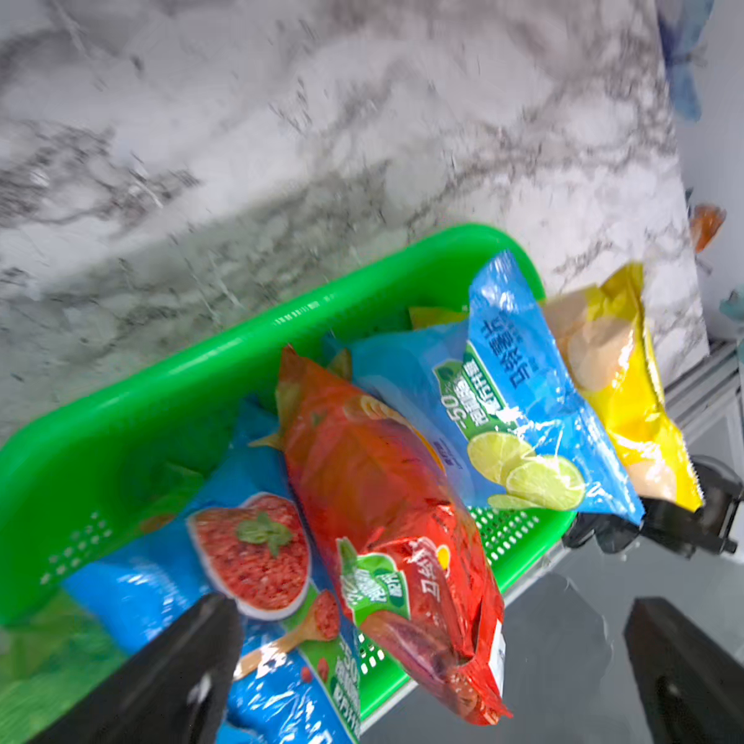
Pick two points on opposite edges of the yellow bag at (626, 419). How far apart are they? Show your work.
Actual size ≈ 13.7 cm
Edges: (592, 287), (647, 497)
Size in the image = √((647 - 592)² + (497 - 287)²) = 217 px
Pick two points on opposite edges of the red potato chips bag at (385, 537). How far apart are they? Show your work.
Actual size ≈ 7.2 cm
Edges: (326, 563), (462, 505)
Size in the image = √((462 - 326)² + (563 - 505)²) = 148 px
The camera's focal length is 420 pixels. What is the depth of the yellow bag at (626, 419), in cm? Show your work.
Distance = focal length × actual size / size in the image = 420 × 13.7 / 217 = 26.5 cm
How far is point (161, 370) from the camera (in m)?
0.223
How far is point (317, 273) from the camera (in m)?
0.351
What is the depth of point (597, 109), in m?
0.483
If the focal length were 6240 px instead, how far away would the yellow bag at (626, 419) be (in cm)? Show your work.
Distance = focal length × actual size / size in the image = 6240 × 13.7 / 217 = 394.0 cm
